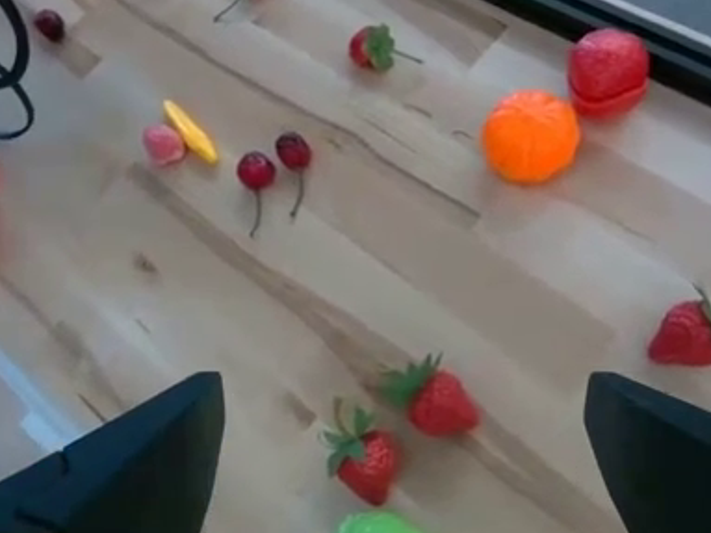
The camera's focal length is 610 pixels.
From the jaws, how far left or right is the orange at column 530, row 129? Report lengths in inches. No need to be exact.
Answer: My estimate is 3 inches right.
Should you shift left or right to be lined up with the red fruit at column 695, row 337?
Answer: Right, judging by the image.
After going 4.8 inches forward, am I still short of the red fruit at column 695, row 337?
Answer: Yes.
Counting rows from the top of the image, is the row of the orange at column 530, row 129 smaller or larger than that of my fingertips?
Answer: The row number is smaller for the orange at column 530, row 129.
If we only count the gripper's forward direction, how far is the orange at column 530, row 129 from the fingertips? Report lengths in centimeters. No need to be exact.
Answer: Around 23 centimeters to go.
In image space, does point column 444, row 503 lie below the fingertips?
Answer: Yes.
